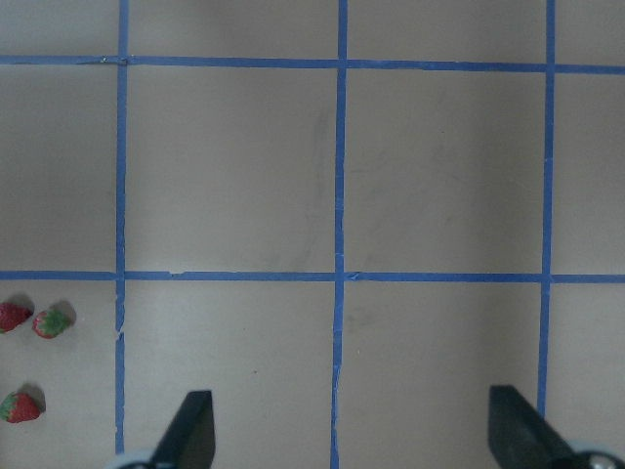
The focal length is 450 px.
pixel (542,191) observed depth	20 inches
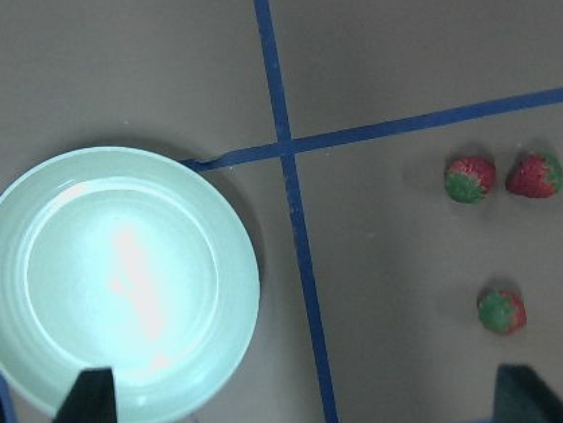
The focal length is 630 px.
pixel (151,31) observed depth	17 inches
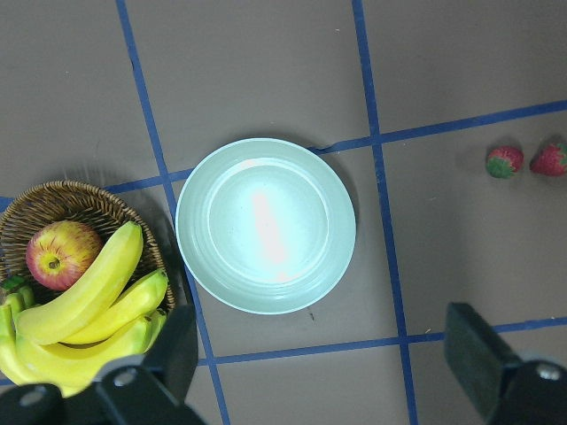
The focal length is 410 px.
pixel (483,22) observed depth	16 inches
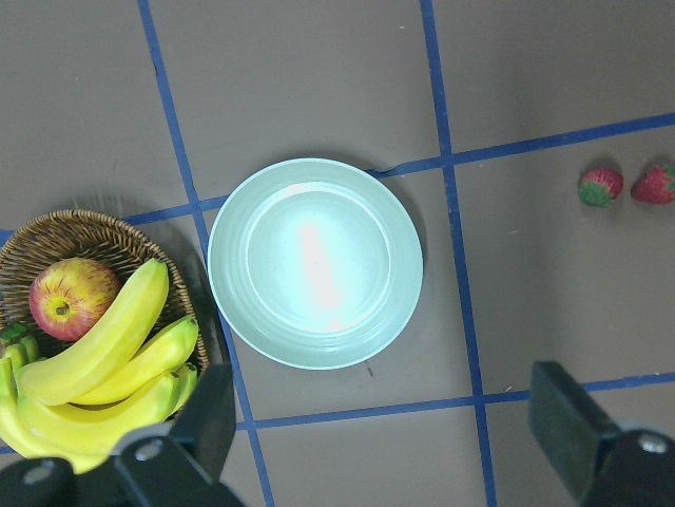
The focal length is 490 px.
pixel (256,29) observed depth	17 inches
